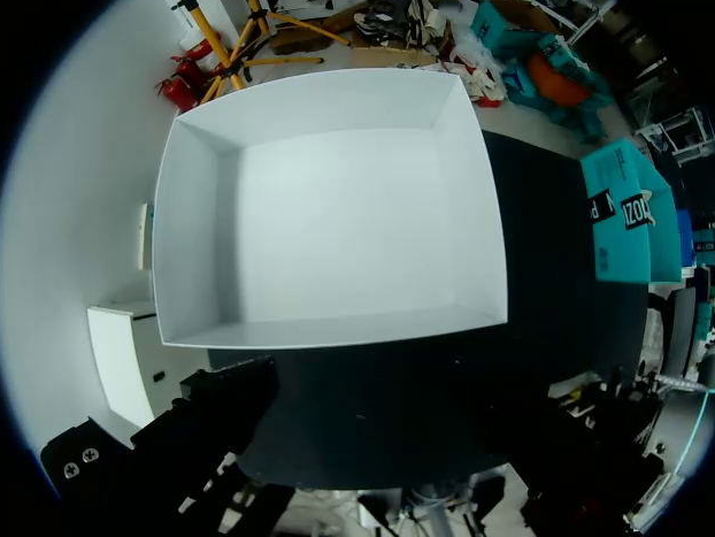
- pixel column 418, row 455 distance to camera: 33.4 cm
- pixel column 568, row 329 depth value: 33.4 cm
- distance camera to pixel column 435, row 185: 34.3 cm
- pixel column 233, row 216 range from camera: 34.7 cm
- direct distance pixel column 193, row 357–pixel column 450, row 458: 122.6 cm
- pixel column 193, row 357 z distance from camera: 99.0 cm
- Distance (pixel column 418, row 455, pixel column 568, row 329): 38.1 cm
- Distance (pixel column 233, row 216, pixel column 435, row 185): 31.8 cm
